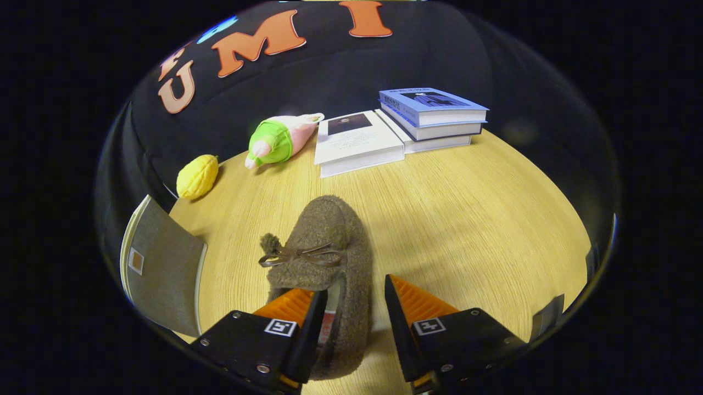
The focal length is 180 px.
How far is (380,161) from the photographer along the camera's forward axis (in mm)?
318

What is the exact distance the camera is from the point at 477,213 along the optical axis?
0.21 m

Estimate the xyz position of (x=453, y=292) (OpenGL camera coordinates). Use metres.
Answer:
(0.103, -0.108, -0.150)

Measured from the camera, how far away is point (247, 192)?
364 mm

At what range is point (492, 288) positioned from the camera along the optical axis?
0.14 metres

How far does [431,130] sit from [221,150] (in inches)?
32.71

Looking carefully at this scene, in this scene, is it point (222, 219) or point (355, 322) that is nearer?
point (355, 322)

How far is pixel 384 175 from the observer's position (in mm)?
300

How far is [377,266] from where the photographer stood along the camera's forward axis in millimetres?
195

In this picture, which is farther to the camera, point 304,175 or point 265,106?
point 265,106

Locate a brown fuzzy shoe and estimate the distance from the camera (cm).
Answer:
[324, 258], 14.7 cm

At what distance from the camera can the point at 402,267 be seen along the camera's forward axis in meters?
0.19

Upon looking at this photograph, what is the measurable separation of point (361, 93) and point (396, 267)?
653mm

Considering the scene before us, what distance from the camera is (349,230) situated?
17.8 cm

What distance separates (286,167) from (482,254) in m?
0.42

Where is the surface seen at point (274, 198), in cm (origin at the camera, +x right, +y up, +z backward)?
(-15.9, 1.2, -32.2)

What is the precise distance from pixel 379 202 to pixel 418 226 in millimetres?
73

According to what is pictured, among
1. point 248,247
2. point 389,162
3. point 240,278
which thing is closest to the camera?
point 240,278
